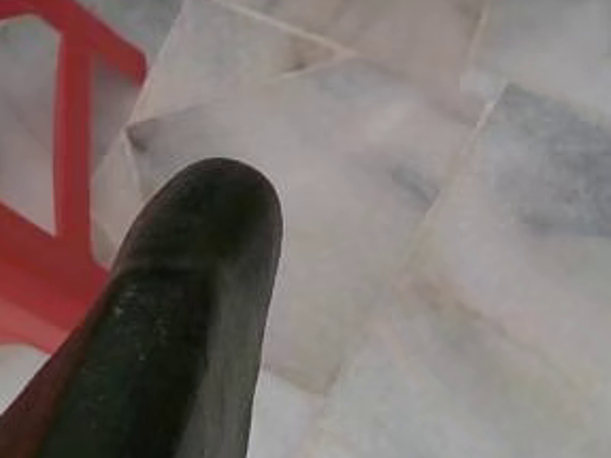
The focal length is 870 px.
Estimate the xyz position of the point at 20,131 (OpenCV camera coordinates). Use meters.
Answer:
(-0.283, -0.098, 0.890)

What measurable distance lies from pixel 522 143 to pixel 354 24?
0.213m

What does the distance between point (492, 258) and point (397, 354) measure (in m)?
0.115

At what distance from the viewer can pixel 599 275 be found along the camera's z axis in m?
0.698

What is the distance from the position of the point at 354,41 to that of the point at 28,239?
365mm

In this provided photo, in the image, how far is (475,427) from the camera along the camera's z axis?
2.242ft

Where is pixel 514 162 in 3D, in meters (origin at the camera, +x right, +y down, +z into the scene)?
(0.186, -0.058, 0.754)

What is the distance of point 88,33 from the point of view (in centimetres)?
79.7

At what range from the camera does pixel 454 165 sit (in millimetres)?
769

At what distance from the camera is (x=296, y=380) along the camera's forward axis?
29.10 inches

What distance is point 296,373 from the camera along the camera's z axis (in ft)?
2.432

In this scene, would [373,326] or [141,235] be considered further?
[373,326]

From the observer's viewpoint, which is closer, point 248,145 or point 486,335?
point 486,335

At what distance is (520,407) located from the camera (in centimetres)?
67.9

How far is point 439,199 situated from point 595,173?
0.452 feet

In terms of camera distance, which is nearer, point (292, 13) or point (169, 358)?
point (169, 358)

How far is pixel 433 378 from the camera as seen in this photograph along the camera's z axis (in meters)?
0.707
